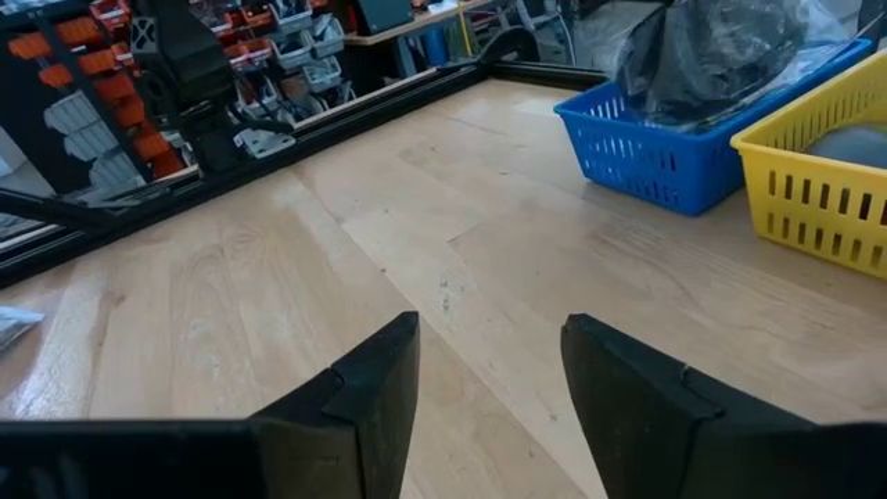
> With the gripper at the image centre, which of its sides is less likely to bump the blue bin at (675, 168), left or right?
left
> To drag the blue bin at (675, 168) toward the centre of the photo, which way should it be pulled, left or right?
left
